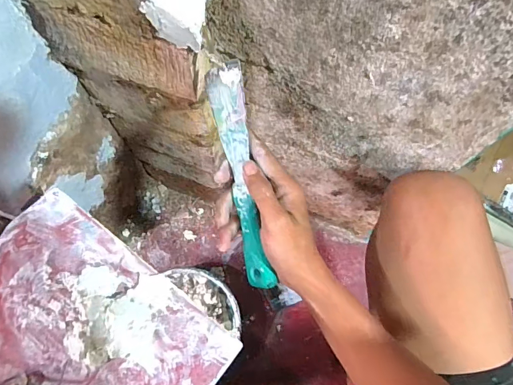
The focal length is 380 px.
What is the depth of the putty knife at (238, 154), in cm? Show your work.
Opposite edges: (221, 66), (261, 288)
Real size across the view ≈ 20.2 cm
Apparent size = sqrt((261 - 221)^2 + (288 - 66)^2) = 226 px
Distance = focal length * real size / apparent size = 380 * 20.2 / 226 = 34.0 cm
